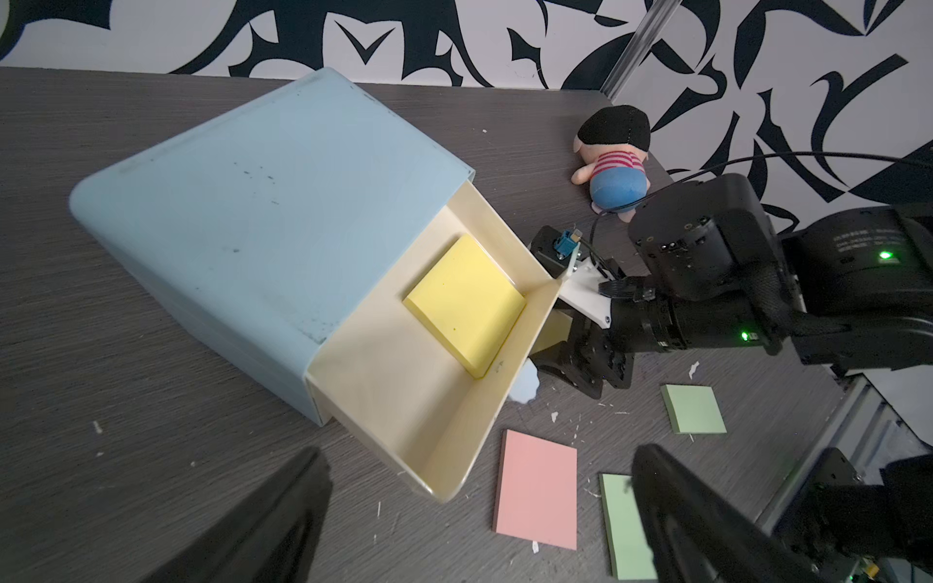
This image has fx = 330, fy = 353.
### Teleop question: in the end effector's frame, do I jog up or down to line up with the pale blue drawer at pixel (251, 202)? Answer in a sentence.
In the gripper frame, the vertical direction toward the pale blue drawer at pixel (251, 202) is up.

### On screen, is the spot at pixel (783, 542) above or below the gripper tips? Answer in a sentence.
In the picture, the spot at pixel (783, 542) is below the gripper tips.

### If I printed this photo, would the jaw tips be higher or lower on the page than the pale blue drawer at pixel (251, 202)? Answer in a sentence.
In the photo, the jaw tips appear lower than the pale blue drawer at pixel (251, 202).

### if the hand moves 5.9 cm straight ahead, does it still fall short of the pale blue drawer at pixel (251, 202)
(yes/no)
Yes.

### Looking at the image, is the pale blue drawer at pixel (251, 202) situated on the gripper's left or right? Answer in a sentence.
Horizontally, the pale blue drawer at pixel (251, 202) is offset from the gripper to the left.

